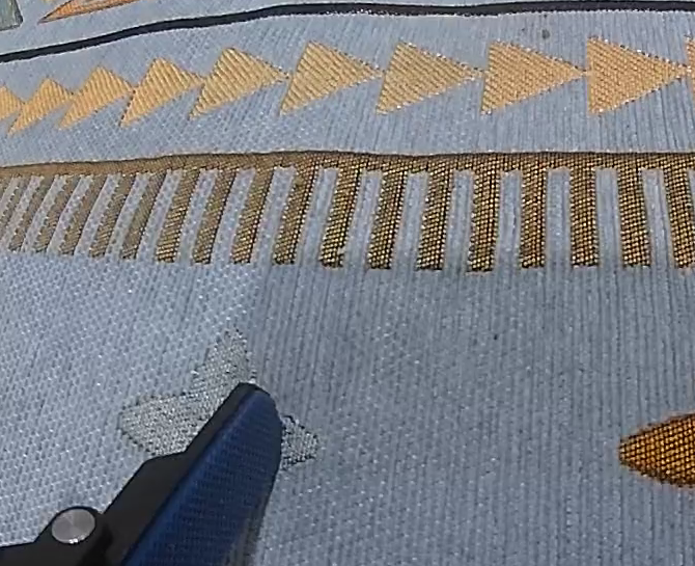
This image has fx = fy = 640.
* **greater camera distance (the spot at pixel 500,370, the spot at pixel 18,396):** spot at pixel 18,396
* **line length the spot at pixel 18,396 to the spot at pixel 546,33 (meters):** 0.168
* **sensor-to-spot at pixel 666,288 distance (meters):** 0.115
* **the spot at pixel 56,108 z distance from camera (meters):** 0.197
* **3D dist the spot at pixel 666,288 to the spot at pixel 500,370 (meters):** 0.037
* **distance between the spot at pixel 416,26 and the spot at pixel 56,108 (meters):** 0.124
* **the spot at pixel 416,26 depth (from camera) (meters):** 0.174
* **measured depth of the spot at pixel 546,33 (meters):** 0.161
